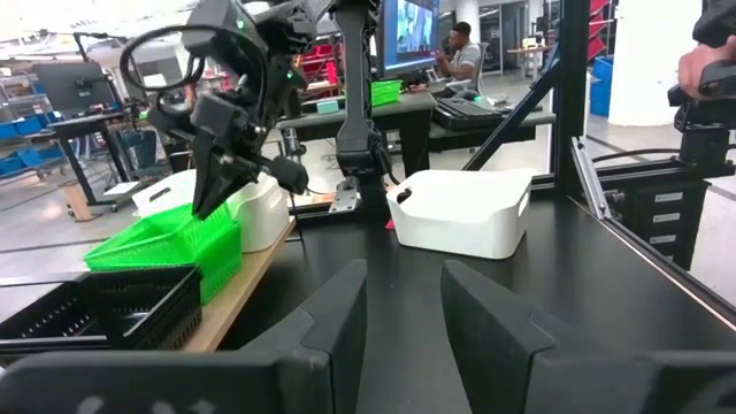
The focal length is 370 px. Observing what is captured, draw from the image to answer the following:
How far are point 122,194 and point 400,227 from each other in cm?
367.2

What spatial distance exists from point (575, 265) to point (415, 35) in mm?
863

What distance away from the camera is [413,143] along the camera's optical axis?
1.058 meters

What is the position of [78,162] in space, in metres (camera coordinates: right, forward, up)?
(-2.643, 3.325, 0.429)

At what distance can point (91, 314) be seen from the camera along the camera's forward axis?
40.8 cm

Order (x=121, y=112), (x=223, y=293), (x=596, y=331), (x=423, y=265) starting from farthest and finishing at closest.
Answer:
(x=121, y=112) > (x=423, y=265) > (x=223, y=293) > (x=596, y=331)

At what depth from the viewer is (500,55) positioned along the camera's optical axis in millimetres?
4216

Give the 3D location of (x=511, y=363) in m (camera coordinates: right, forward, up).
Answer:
(0.024, 0.064, -0.027)

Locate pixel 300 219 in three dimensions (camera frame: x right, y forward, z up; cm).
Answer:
(-13.5, 71.2, -1.7)

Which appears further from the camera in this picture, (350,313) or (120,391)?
(350,313)

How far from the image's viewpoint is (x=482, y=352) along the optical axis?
0.251ft

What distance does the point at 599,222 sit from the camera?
559 mm

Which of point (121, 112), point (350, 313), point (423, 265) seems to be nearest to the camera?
point (350, 313)

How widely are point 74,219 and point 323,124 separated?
11.748 feet

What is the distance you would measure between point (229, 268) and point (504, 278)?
347mm

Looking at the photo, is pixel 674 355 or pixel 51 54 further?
pixel 51 54

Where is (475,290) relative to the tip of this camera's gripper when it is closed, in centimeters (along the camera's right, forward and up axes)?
(1.3, -2.7, 0.1)

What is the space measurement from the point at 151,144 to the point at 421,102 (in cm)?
346.1

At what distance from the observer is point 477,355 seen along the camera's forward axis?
79mm

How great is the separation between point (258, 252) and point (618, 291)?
459 millimetres

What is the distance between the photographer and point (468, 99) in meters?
1.351

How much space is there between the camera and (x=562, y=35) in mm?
582

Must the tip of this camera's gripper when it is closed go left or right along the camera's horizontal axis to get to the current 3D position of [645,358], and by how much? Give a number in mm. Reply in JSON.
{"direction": "right", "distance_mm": 17}

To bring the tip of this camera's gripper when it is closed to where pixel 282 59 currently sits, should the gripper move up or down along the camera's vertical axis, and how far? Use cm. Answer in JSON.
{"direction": "up", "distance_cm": 19.9}

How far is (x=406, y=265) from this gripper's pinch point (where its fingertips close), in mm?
428

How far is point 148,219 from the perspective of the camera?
1.690ft

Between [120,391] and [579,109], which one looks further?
[579,109]
